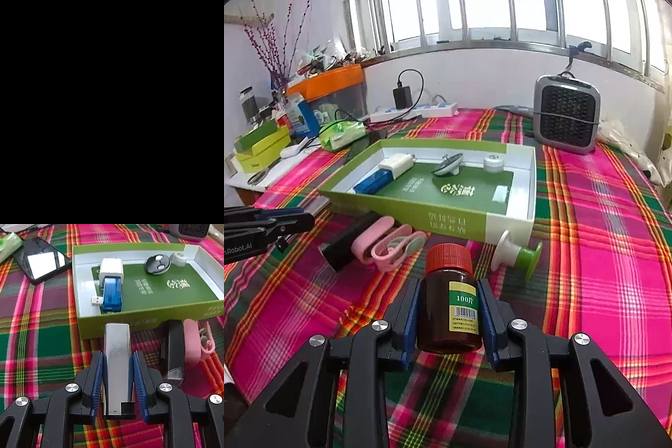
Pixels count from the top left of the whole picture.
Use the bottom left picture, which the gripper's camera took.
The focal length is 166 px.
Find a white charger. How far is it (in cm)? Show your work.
Position in the image: (111, 270)
Edges: (99, 272), (123, 271)
Size in pixels = √((123 − 99)² + (272 − 271)²) = 24 px
Real size ≈ 3.2 cm
Depth = focal length × real size / size in pixels = 166 × 3.2 / 24 = 22.1 cm
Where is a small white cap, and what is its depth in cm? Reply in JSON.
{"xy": [179, 259], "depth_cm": 26.5}
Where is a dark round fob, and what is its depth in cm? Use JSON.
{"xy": [157, 264], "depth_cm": 24.4}
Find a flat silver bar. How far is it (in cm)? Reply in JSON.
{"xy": [117, 353], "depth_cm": 12.1}
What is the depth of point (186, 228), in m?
0.346
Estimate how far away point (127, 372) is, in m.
0.112
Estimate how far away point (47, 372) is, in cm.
14.2
